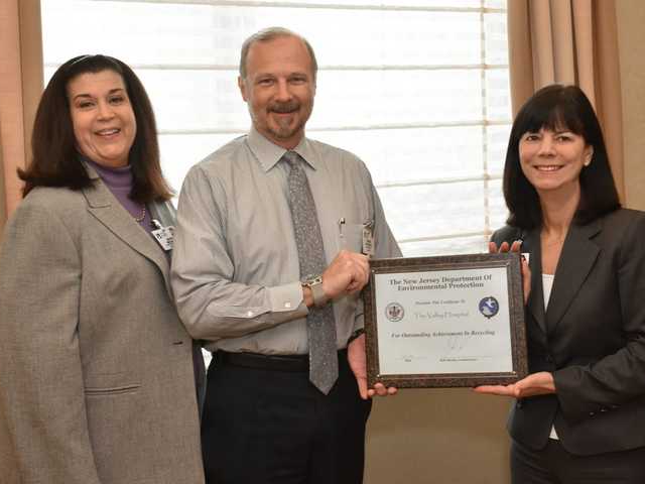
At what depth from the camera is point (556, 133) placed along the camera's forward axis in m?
2.21

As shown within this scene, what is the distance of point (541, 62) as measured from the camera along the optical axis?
3332mm

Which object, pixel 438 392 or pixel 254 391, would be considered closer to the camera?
pixel 254 391

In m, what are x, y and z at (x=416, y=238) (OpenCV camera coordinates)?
(0.43, -0.02, 3.51)

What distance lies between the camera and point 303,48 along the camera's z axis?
2427mm

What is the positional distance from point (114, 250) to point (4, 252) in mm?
283

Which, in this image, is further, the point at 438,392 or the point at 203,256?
the point at 438,392

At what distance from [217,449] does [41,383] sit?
571mm

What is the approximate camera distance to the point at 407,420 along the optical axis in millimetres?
3486

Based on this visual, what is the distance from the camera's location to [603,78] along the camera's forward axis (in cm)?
344

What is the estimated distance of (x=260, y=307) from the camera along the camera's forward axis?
2.19 m

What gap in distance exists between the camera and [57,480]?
80.9 inches

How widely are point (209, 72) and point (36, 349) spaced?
150cm

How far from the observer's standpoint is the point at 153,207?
2400mm

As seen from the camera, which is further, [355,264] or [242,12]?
[242,12]

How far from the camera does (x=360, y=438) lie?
242 centimetres

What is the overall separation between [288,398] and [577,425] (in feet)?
2.71

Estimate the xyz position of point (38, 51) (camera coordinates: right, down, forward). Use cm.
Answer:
(-100, -67, 271)

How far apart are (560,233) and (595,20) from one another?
1.58 meters

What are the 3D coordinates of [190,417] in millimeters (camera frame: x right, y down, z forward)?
(-384, 514, 2239)

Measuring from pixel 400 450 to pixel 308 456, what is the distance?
1.27 meters
